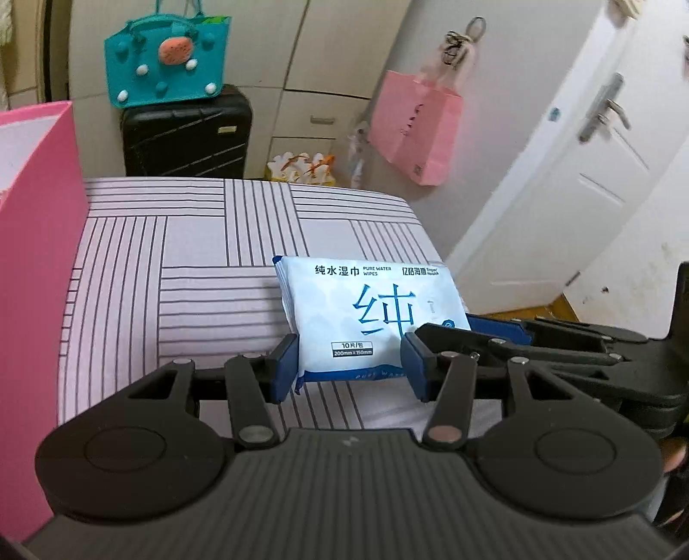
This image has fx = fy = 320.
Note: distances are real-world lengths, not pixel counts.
The straight-line distance between pixel column 483, row 149 and pixel column 214, row 479 is 81 cm.
The straight-line distance between pixel column 102, row 198 and pixel column 313, row 31 is 87 cm.
The straight-line distance between pixel column 367, row 358 and pixel column 435, row 317 is 5 cm.
Compared with pixel column 214, row 479, pixel column 483, row 149 is farther from the lens by 66 cm.
